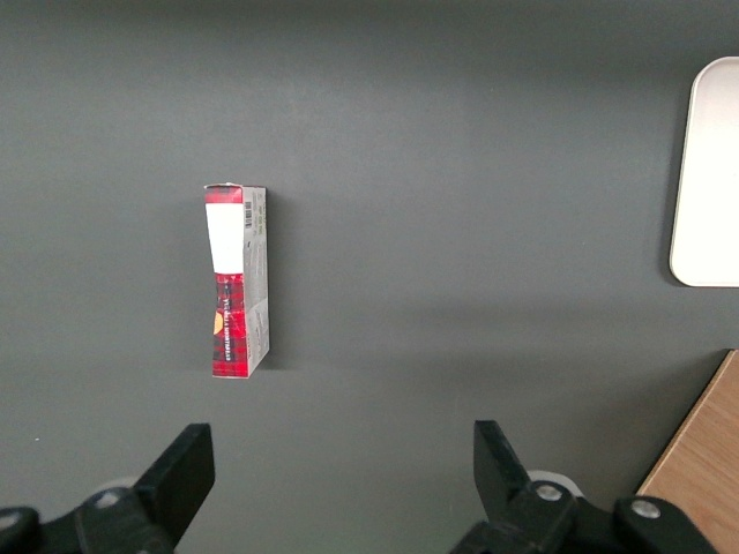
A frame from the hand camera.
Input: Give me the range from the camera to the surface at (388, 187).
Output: ~52.6 centimetres
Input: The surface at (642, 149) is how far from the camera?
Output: ~51.7 centimetres
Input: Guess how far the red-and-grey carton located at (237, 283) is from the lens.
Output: ~45.1 centimetres
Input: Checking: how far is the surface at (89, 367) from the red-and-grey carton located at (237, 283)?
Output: ~27.5 centimetres
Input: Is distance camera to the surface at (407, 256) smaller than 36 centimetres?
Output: No
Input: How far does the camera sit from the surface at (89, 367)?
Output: ~56.7 centimetres
